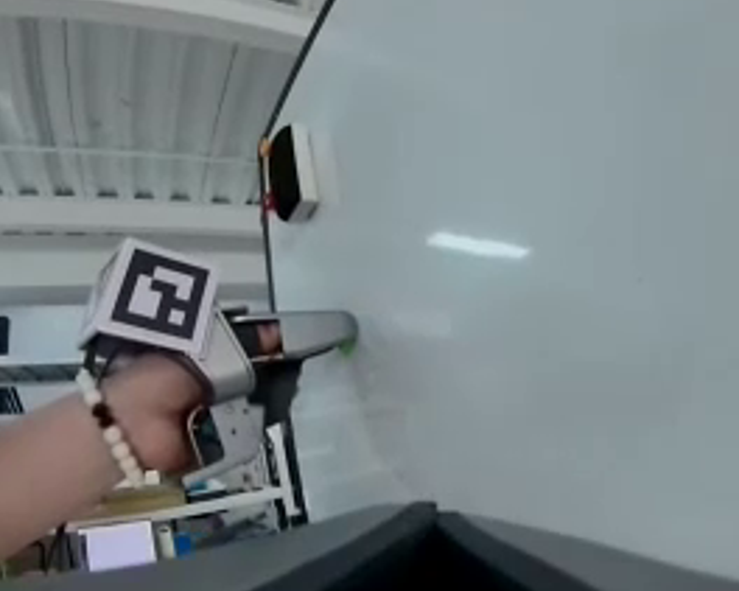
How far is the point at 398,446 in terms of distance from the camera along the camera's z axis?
0.321m

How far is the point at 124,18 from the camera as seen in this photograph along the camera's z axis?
1.380 meters

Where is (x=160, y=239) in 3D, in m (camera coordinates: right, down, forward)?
(-1.572, -0.410, 3.082)

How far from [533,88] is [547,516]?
0.230 metres

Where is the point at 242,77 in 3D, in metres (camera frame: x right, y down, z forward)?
(-0.679, -1.110, 2.030)

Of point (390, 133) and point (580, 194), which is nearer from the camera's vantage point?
point (580, 194)

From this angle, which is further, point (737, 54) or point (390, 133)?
point (390, 133)

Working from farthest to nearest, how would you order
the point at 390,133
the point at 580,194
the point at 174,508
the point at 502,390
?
the point at 174,508 → the point at 390,133 → the point at 502,390 → the point at 580,194

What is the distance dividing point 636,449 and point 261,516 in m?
2.769

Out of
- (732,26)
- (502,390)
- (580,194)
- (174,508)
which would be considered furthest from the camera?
(174,508)

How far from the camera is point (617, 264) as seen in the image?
16.4 centimetres

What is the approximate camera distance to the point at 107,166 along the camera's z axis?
2432 mm

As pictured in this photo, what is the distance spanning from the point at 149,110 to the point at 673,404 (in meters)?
2.575

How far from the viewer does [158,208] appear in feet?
9.327

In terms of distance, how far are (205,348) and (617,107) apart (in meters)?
0.249

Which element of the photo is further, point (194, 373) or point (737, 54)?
point (194, 373)

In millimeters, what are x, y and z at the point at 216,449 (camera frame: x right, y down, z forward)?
(-95, 94, 251)

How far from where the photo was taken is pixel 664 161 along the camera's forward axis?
0.142 m

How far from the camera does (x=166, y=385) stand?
9.57 inches

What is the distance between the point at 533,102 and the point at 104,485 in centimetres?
34.4

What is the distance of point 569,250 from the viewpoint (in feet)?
0.610

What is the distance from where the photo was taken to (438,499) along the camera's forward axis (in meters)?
0.279

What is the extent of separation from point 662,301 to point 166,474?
0.290 meters
